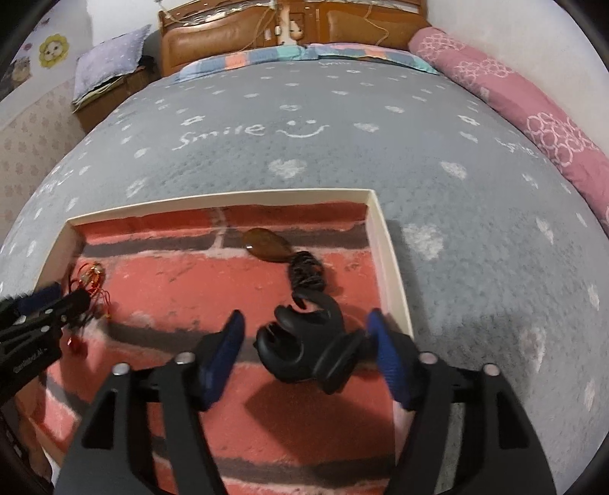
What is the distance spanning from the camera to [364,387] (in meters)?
0.113

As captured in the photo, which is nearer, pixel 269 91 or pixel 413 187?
pixel 413 187

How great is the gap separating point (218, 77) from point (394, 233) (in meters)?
0.914

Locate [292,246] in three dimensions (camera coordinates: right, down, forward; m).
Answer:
(-0.010, -0.003, 0.170)

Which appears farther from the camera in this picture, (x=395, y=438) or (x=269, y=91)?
(x=269, y=91)

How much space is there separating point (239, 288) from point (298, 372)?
7.8 cm

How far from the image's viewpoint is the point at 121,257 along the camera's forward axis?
171 millimetres

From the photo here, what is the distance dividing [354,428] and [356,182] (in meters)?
0.208

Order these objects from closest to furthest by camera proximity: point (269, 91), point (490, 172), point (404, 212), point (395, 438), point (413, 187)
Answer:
1. point (395, 438)
2. point (404, 212)
3. point (413, 187)
4. point (490, 172)
5. point (269, 91)

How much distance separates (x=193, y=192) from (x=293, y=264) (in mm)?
149

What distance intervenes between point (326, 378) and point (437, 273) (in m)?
0.120

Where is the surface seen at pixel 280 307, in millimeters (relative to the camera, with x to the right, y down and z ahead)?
(-12, 28, 111)

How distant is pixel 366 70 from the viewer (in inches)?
25.77

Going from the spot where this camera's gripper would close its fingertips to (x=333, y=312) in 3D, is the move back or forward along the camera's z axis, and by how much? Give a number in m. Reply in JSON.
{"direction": "back", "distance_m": 0.020}

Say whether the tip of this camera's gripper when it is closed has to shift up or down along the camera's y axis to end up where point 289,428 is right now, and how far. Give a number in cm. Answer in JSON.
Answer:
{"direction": "down", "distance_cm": 6.0}

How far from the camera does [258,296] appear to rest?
0.149m

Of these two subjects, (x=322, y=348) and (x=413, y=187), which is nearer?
(x=322, y=348)

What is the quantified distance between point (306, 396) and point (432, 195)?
21.1 cm

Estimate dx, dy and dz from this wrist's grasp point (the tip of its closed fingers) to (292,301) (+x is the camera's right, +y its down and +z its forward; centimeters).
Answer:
(-1.0, -0.4, 1.7)

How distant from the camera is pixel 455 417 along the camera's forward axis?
93 millimetres

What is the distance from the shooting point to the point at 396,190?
0.707ft

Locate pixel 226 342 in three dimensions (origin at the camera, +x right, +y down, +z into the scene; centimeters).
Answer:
(-3.2, 3.8, 8.7)

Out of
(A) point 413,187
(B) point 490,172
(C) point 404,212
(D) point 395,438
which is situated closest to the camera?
(D) point 395,438

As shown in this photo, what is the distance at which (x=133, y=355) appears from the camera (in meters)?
0.120

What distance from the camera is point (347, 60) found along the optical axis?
0.793m

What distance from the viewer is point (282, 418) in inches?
4.08

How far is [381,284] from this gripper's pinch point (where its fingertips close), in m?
0.051
